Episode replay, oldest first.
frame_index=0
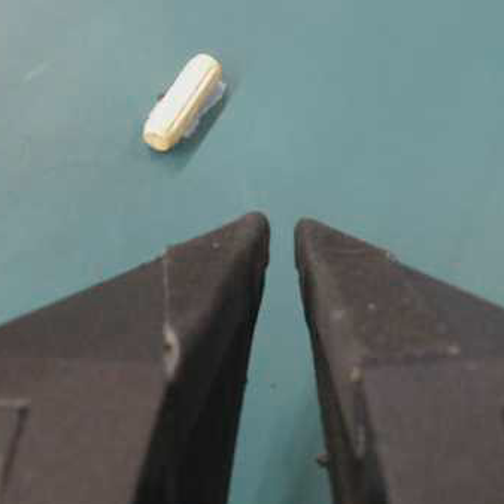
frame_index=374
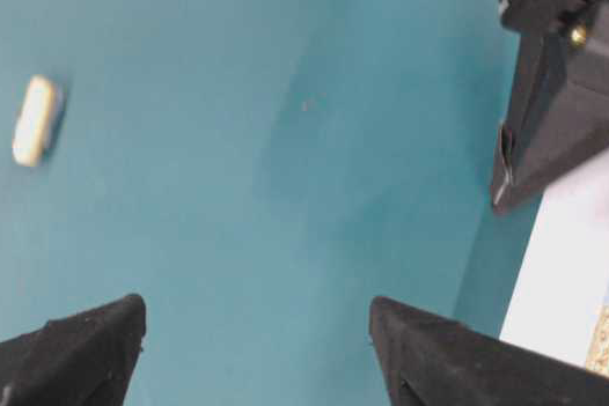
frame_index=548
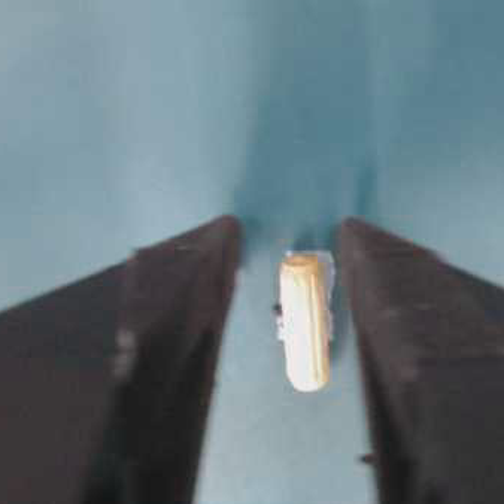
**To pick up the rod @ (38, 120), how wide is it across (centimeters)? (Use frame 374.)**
about 1.3 cm

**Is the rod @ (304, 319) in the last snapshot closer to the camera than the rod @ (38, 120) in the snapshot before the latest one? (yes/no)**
yes

